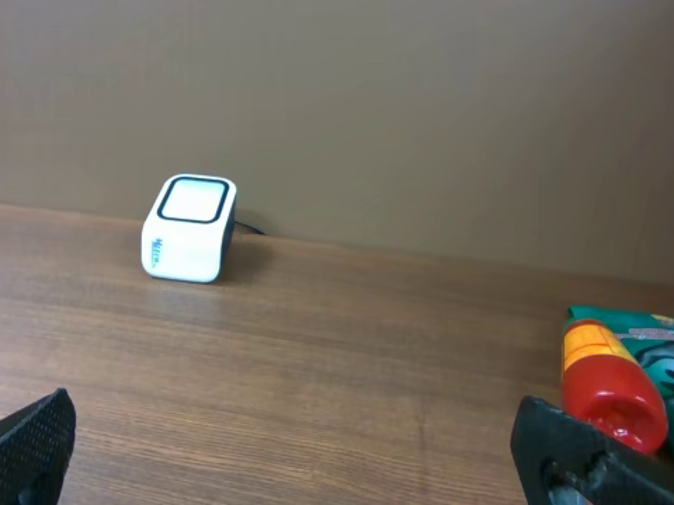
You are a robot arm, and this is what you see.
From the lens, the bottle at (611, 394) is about 311 mm away.
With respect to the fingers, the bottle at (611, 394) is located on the right.
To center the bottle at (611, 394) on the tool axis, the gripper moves 218 mm to the right and 148 mm down.
